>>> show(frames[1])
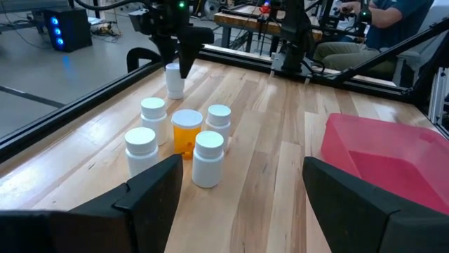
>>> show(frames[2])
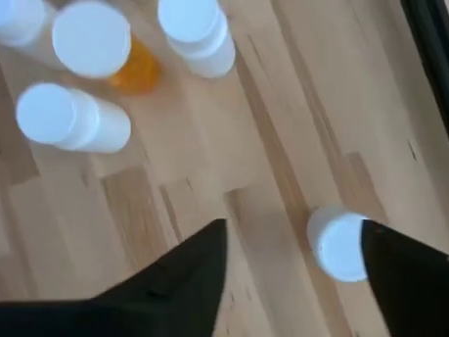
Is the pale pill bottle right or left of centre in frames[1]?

left

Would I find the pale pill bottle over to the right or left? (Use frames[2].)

left

